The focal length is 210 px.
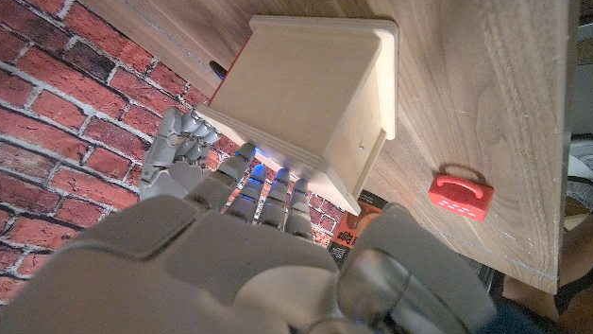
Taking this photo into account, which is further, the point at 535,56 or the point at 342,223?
the point at 342,223

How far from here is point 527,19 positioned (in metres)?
0.108

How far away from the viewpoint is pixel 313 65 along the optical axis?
0.152 metres

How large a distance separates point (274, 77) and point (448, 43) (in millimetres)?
117

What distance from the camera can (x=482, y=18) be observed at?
0.117m

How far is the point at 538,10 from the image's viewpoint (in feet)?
0.338

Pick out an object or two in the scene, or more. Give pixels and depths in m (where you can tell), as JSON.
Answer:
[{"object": "orange printed packet", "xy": [351, 236]}, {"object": "lid", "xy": [314, 91], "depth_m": 0.144}, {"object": "box", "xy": [461, 194], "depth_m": 0.272}]

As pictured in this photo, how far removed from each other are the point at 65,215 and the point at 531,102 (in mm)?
923

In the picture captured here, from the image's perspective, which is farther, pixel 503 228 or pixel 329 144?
pixel 503 228

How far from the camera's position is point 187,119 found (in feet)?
0.808

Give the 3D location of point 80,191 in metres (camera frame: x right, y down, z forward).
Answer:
(-0.599, 0.064, 0.592)

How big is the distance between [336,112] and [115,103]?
2.303 ft

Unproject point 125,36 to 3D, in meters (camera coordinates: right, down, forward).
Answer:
(-0.451, -0.317, 0.572)

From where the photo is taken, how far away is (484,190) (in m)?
0.259

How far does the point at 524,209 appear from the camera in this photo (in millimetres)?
265

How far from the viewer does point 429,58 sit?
0.154 meters

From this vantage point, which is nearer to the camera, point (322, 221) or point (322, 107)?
point (322, 107)

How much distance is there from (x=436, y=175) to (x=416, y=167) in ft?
0.092
